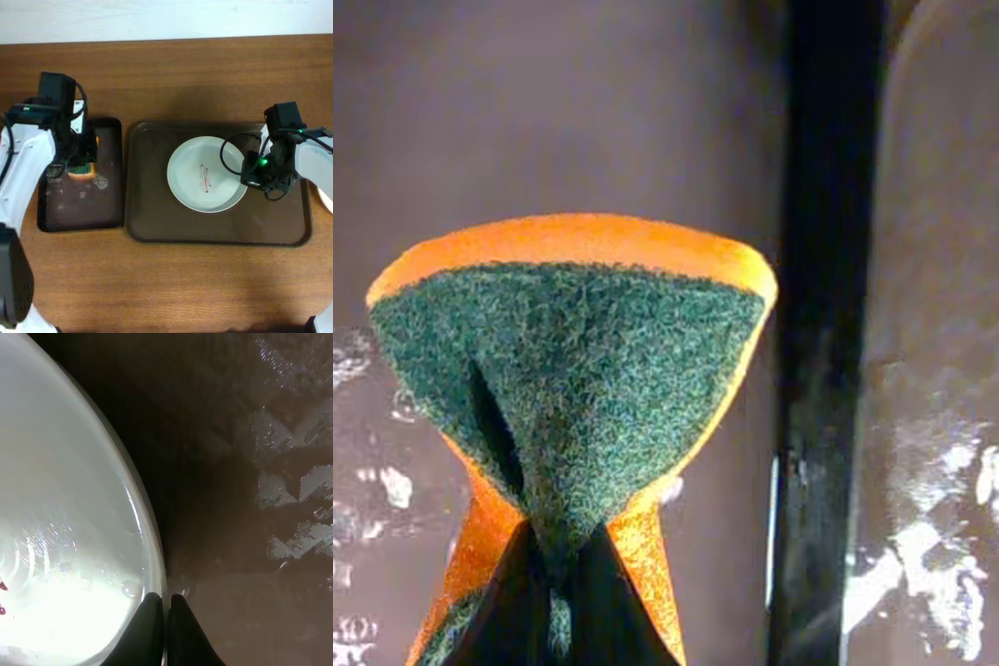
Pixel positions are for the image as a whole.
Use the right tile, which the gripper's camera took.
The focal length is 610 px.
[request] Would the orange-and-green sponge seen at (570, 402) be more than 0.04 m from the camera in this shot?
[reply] Yes
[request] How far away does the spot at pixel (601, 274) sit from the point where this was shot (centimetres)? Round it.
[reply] 8 cm
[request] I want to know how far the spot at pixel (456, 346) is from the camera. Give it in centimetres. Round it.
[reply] 8 cm
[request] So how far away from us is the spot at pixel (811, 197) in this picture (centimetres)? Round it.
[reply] 18 cm
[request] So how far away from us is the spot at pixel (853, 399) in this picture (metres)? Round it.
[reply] 0.18 m
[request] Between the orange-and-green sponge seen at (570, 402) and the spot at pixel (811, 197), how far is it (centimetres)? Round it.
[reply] 12 cm
